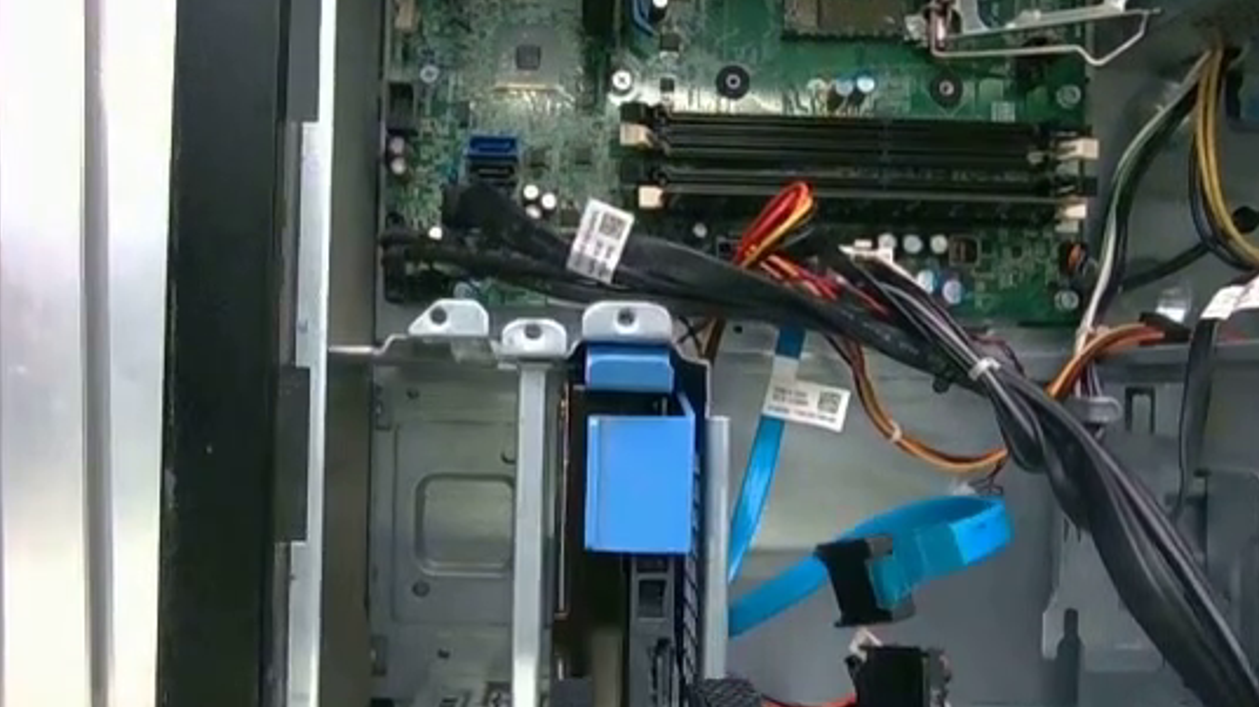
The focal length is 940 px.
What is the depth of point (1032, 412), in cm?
25.6
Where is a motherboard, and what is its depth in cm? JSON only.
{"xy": [668, 12], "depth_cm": 32.4}
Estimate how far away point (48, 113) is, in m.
0.337
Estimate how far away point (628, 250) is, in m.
0.250
